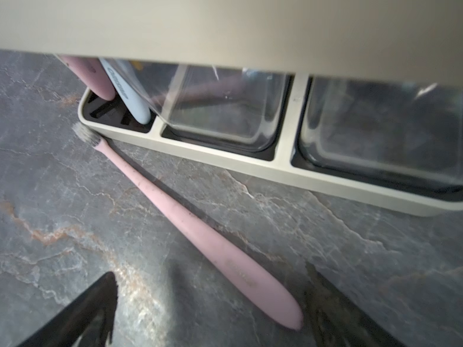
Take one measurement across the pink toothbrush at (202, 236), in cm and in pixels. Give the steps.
True size ≈ 16.7 cm
Edge pixels: (97, 143), (302, 324)
Size in pixels = √((302 - 97)² + (324 - 143)²) = 273 px
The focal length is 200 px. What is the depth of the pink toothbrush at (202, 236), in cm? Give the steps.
Distance from the camera = focal length × true size / size in pixels = 200 × 16.7 / 273 = 12.2 cm
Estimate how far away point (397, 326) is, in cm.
8.5
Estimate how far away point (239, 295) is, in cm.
10.4
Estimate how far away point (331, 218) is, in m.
0.102
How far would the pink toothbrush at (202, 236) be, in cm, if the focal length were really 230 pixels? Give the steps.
Distance from the camera = focal length × true size / size in pixels = 230 × 16.7 / 273 = 14.1 cm
